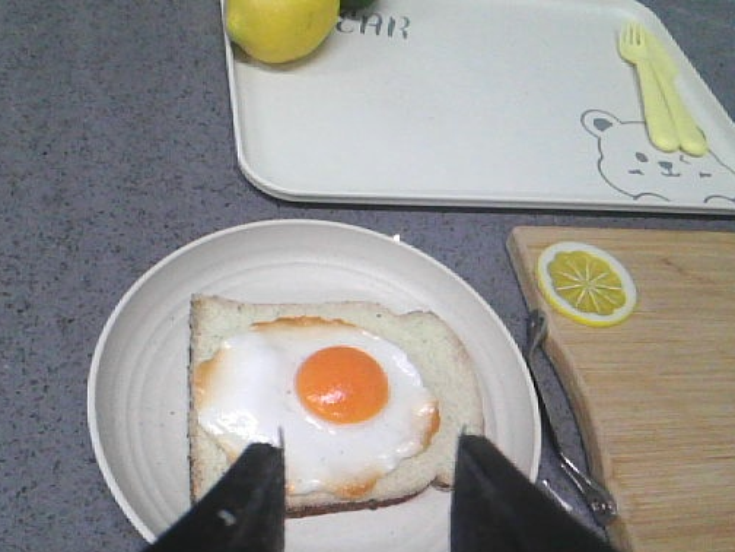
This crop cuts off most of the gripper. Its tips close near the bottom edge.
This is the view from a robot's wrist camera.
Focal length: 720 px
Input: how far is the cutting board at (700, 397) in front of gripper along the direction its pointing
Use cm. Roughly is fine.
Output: 24 centimeters
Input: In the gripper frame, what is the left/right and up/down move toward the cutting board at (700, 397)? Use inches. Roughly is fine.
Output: 7 inches right, 4 inches down
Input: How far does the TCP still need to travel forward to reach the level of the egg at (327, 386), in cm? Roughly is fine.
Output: 19 centimeters
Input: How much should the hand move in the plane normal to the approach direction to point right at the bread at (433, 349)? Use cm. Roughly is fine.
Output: 4 centimeters right, 6 centimeters down
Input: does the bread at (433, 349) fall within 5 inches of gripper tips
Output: no
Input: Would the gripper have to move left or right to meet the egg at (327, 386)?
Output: left
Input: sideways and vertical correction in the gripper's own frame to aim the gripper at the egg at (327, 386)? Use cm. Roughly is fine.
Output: 1 centimeter left, 7 centimeters down
